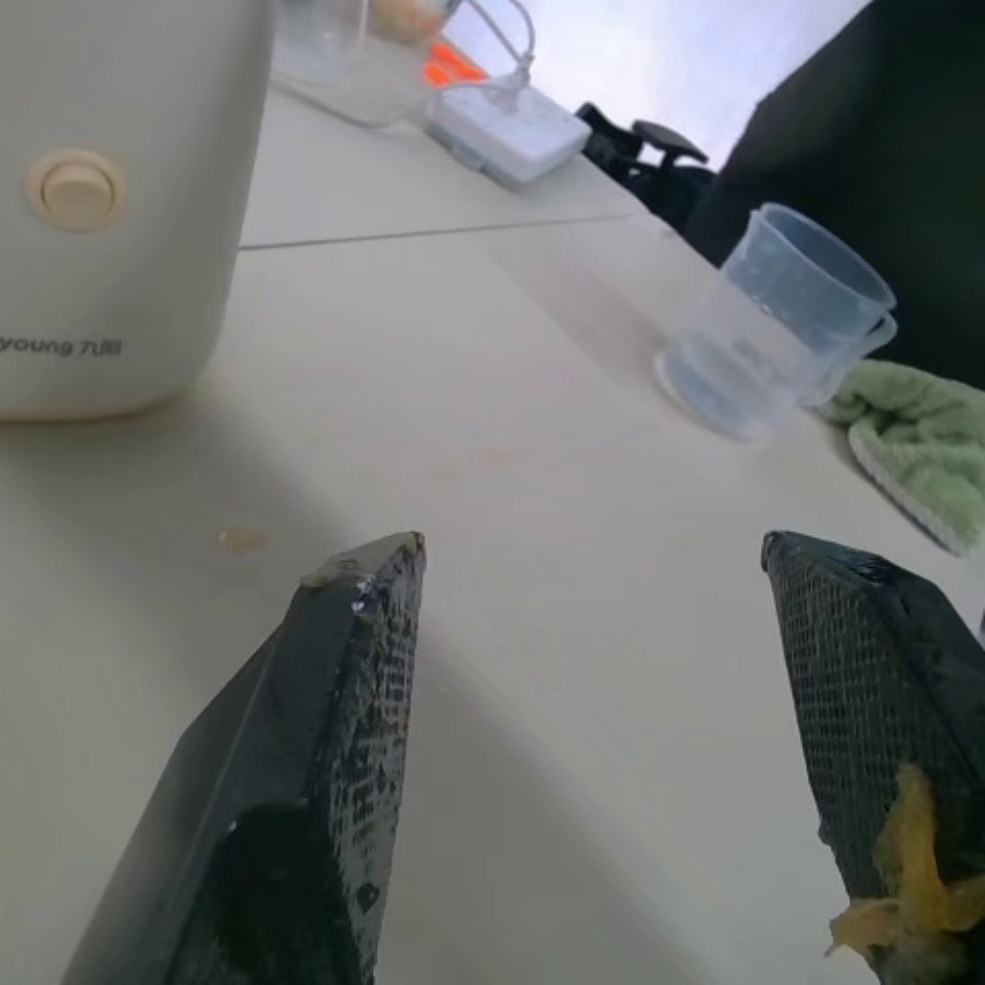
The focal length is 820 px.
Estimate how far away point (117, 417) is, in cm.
24.1
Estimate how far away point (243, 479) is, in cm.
25.2
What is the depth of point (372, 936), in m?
0.070
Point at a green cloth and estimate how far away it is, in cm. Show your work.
Position in the image: (928, 436)
Opposite edges: (885, 489), (976, 391)
Size in pixels = √((976 − 885)² + (489 − 391)²) = 134 px
Actual size ≈ 8.7 cm
Distance from the camera = focal length × actual size / size in pixels = 820 × 8.7 / 134 = 53.2 cm
